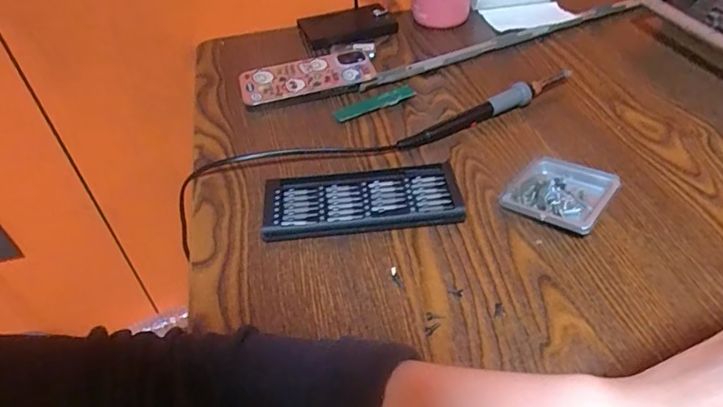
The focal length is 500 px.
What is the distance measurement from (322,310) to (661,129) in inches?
13.45

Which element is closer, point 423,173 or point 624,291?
point 624,291

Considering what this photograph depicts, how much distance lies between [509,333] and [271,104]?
0.335m

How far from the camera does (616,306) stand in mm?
320

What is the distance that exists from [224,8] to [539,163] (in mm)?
382

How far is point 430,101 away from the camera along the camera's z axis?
493 mm

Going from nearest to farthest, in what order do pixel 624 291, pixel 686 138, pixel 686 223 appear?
1. pixel 624 291
2. pixel 686 223
3. pixel 686 138

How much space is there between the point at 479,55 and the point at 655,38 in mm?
217

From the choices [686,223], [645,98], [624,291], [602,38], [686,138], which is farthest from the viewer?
[602,38]

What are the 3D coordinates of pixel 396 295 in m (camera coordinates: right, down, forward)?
(0.024, 0.063, 0.339)

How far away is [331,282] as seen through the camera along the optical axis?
0.351 meters

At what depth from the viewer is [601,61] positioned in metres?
0.535

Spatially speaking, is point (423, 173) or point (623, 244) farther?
point (423, 173)

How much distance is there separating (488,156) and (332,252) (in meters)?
0.167

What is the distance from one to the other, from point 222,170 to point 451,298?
23.9cm

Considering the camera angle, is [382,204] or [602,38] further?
[602,38]

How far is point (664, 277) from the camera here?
0.332 meters

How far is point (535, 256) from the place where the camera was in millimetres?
353

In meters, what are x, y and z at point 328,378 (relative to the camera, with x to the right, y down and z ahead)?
(-0.016, 0.086, 0.243)

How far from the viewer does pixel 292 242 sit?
0.379m

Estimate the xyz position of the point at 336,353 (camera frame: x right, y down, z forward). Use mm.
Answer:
(-12, 73, 242)

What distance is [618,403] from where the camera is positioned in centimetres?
18.7

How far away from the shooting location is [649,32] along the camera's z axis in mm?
582
